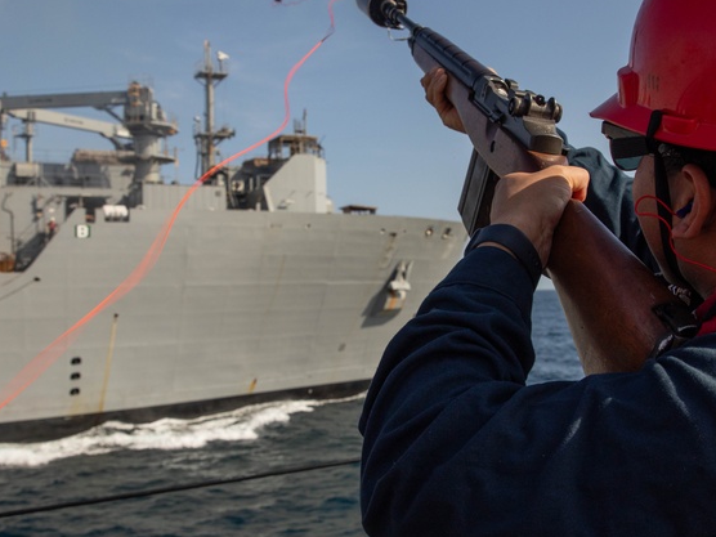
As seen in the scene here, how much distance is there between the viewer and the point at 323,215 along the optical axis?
1716cm

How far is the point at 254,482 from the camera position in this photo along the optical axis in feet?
44.9

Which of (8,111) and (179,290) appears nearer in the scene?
(179,290)

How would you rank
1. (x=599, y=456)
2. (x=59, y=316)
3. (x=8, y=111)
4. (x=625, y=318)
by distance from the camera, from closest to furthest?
1. (x=599, y=456)
2. (x=625, y=318)
3. (x=59, y=316)
4. (x=8, y=111)

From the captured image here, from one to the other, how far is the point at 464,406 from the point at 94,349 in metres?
16.1

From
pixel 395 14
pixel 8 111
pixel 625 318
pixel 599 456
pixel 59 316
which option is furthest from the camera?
pixel 8 111

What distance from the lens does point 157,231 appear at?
15.8 m

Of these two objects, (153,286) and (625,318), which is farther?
(153,286)

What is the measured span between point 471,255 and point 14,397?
53.4 ft

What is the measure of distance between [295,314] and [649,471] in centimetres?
1691

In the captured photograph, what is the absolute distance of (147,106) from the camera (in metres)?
20.4

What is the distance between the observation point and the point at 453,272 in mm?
1113

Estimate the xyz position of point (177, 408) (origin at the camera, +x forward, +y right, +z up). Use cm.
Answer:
(1684, -414, -324)

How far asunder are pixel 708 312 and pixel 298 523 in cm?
1092

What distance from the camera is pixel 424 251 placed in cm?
1908

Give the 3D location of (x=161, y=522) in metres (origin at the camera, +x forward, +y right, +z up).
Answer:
(11.23, -3.00, -3.90)

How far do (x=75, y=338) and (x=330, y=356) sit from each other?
20.1 ft

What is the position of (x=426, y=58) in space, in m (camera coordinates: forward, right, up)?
(2.51, 0.24, 0.73)

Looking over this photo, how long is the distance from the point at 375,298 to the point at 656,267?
17.1 m

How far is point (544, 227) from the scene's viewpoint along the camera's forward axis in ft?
4.18

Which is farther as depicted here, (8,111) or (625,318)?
(8,111)

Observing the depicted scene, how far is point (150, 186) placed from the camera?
59.3ft

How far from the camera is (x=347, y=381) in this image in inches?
756
